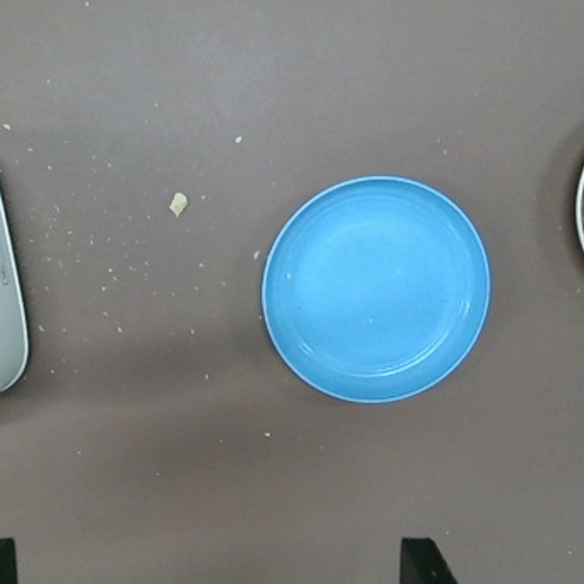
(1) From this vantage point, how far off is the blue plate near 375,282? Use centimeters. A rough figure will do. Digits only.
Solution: 58
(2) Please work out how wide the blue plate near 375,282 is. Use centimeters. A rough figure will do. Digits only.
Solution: 20
